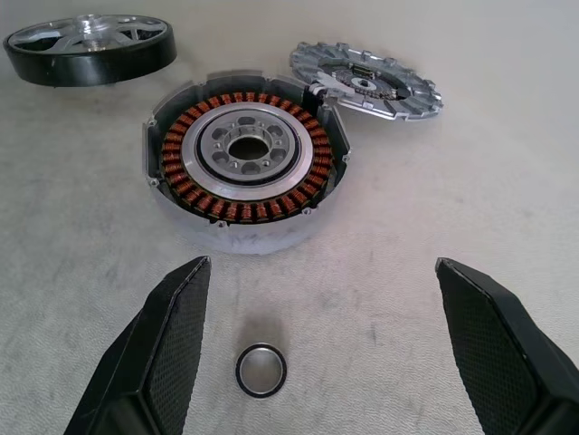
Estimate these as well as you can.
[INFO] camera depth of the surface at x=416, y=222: 7 in
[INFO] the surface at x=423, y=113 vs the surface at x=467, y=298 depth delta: 4 in
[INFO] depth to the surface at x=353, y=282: 6 in
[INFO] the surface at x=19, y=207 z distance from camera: 6 in
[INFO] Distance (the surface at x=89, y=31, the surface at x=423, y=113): 8 in
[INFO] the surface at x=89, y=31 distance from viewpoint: 8 in
